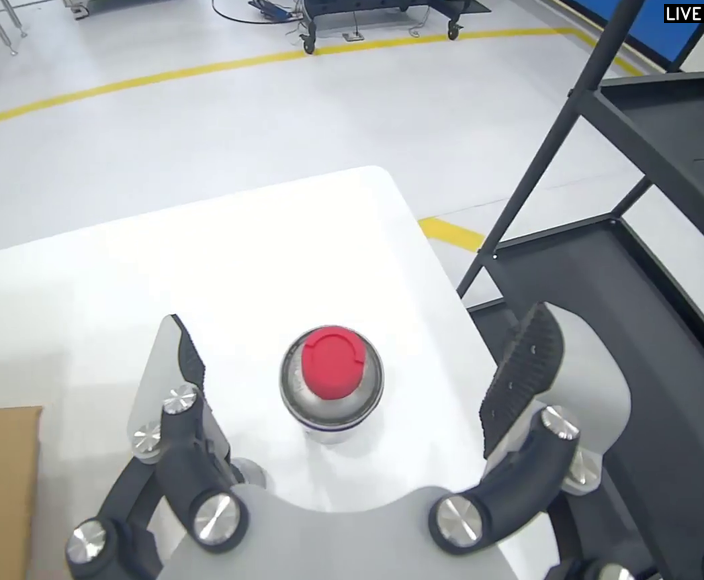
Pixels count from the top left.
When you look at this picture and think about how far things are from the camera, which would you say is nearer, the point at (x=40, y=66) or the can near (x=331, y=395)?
can near (x=331, y=395)

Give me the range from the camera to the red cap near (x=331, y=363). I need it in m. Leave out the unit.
0.16

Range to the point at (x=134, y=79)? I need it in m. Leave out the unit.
1.72

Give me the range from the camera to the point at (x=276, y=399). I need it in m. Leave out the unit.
0.33

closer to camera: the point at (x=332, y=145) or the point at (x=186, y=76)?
point at (x=332, y=145)

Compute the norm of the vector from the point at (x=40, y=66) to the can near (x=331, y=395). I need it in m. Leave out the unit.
2.96

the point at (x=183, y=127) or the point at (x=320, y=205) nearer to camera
point at (x=320, y=205)

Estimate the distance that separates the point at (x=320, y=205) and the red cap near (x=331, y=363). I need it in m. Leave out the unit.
0.34

